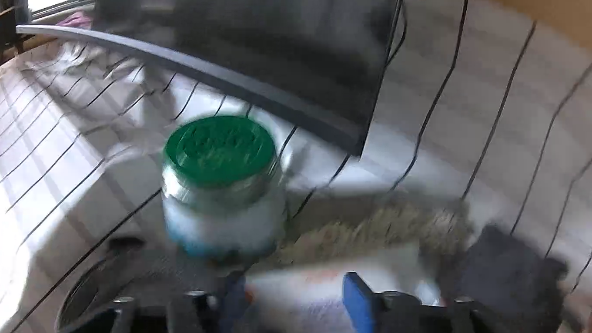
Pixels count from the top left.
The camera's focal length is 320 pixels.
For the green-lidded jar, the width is 7 centimetres.
